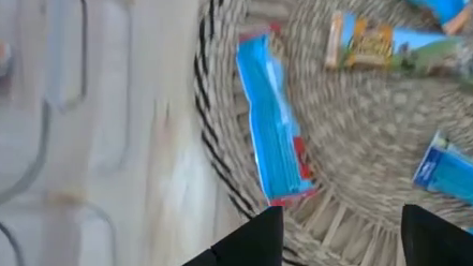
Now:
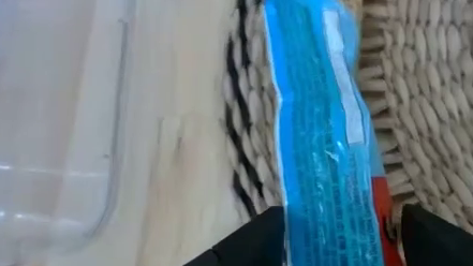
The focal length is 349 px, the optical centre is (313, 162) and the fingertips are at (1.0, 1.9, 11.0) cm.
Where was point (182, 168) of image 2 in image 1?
[170, 128]
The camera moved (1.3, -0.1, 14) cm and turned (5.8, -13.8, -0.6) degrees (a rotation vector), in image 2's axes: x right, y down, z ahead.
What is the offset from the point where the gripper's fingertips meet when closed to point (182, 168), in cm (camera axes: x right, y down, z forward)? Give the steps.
Match in image 1: (170, 128)
Lens distortion: small
With the camera's turn undone = (170, 128) rotated by (-5.8, 13.8, 0.6) degrees = (262, 164)
Disparity in x = 262 − 182 = 80 px
Pixels from centre = 262 − 313 = -51 px
Depth = (focal length × move right − pixels from centre × move ahead) / disparity = (349 × 1.3 − (-51) × 14) / 80 = (453.7 − (-714)) / 80 = 1167.7 / 80 = 14.6 cm
Right of the camera = (x − centre x) × depth / focal length = (182 − 313) × 14.6 / 349 = -5.5 cm
Down from the camera = (y − centre y) × depth / focal length = (168 − 162) × 14.6 / 349 = 0.3 cm
Offset = (right, down, depth) − fingertips = (-5.5, 0.3, 14.6) − (1.0, 1.9, 11.0) = (-6.5, -1.6, 3.6) cm
Is that point where the fingertips would close? no
